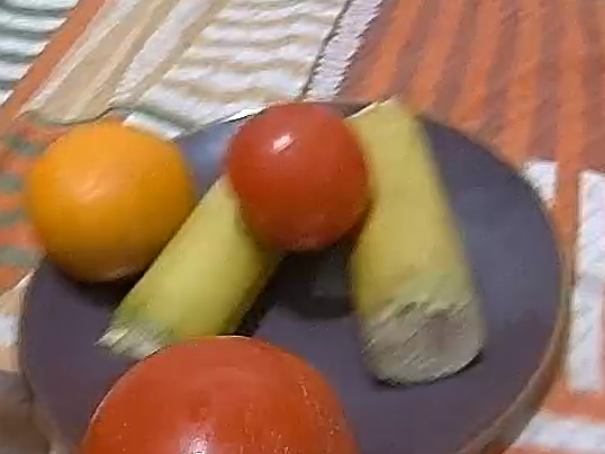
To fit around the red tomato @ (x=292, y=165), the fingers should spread 4.0 centimetres.
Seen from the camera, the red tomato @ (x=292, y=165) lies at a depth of 20.2 centimetres.
